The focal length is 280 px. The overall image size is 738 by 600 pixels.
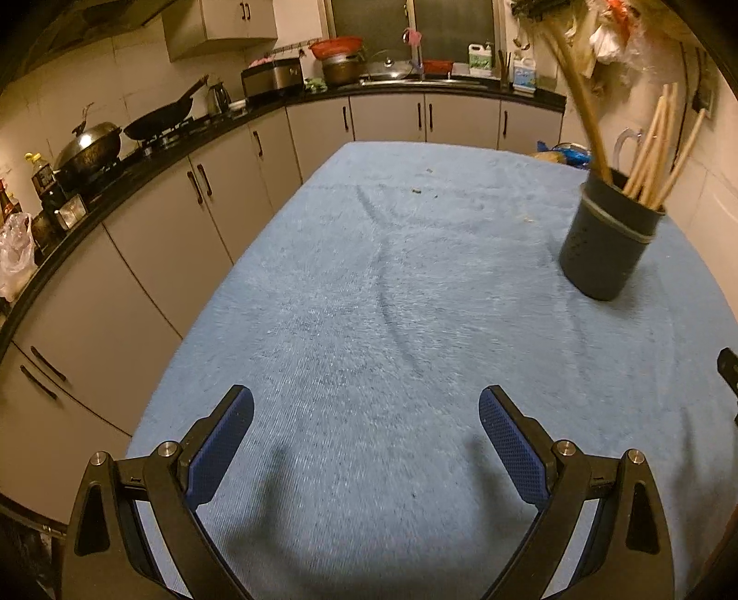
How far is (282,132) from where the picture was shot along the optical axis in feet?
3.984

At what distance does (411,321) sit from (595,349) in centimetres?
14.5

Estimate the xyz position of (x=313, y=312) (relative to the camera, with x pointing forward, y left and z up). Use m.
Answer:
(0.205, 0.039, -0.003)

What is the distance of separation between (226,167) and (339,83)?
0.957m

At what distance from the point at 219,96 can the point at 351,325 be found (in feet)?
5.694

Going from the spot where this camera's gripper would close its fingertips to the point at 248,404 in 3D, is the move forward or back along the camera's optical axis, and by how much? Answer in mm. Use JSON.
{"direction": "back", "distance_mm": 24}

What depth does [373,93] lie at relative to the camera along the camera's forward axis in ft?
3.512

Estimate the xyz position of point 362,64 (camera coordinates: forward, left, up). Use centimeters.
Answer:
(129.9, 2.7, 153.0)

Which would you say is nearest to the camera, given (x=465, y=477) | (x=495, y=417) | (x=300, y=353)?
(x=495, y=417)

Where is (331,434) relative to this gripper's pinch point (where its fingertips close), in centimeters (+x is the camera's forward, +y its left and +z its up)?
(1.3, 1.9, -3.5)

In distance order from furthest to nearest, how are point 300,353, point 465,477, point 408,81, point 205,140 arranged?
point 408,81 → point 205,140 → point 300,353 → point 465,477

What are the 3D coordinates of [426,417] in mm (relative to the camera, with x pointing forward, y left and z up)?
(146, -33, -61)

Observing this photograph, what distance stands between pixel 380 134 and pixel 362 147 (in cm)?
95.2

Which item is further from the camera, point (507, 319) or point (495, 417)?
point (507, 319)

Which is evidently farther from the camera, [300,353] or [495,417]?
[300,353]

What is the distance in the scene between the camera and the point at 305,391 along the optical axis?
16.2 centimetres

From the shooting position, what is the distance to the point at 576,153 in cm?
62.3

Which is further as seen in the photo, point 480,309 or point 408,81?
point 408,81

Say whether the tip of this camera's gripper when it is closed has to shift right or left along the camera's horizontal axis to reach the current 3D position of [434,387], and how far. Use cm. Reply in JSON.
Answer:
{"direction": "right", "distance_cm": 3.9}

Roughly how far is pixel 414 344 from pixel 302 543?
0.136 m

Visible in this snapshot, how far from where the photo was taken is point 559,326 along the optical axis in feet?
0.578

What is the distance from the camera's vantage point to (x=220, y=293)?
0.744 ft

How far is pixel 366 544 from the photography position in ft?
0.331

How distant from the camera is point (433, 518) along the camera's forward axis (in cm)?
10.8

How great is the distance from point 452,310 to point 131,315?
825mm

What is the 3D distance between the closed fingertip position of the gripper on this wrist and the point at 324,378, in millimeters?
46

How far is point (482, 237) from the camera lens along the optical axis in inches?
9.89
